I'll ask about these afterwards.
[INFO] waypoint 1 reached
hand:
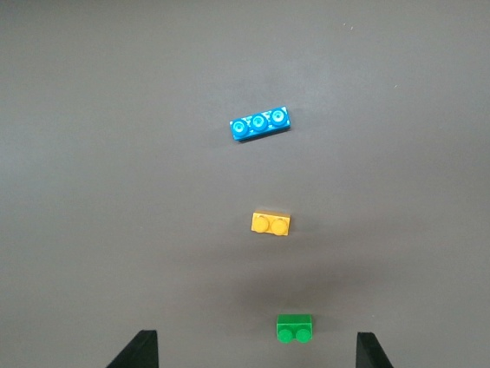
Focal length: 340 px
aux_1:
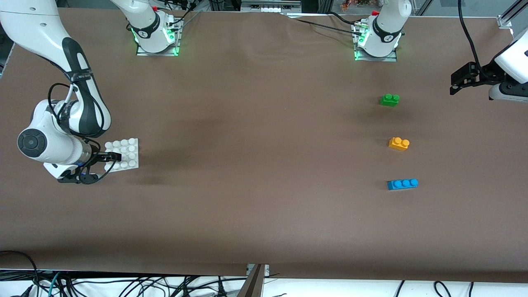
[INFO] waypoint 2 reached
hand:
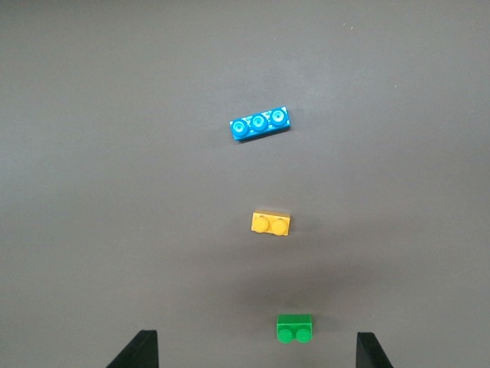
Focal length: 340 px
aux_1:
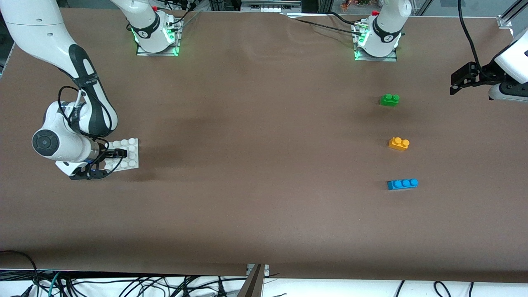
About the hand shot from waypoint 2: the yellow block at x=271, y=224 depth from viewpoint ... 22.2 inches.
